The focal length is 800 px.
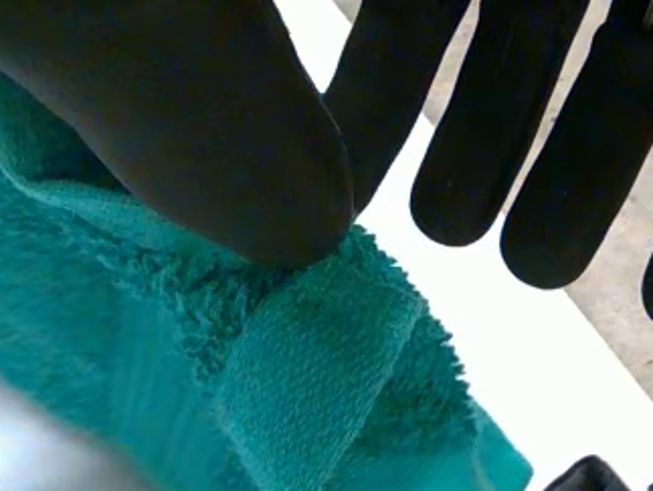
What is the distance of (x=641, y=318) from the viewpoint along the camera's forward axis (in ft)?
1.868

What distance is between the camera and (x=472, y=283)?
1.619 feet

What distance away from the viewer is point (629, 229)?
22.26 inches

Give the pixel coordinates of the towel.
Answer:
[290, 397]

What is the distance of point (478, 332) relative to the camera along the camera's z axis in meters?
0.458

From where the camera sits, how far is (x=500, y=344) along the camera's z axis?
464mm

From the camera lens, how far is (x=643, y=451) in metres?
0.503

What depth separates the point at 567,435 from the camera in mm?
448

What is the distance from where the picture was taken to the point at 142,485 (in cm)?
25.1
